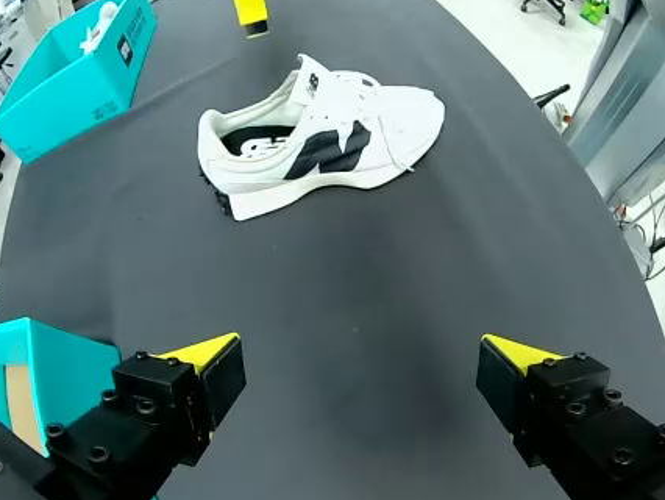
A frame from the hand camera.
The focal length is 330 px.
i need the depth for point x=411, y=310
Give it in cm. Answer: I'd say 31.7 cm.
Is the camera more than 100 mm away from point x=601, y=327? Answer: Yes.
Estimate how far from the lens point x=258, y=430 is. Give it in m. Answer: That's 0.280 m.
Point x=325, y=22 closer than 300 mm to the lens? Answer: No.
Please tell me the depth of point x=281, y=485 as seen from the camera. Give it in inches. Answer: The camera is 10.1 in from point x=281, y=485.
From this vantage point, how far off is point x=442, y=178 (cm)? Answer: Estimated at 37.1 cm.
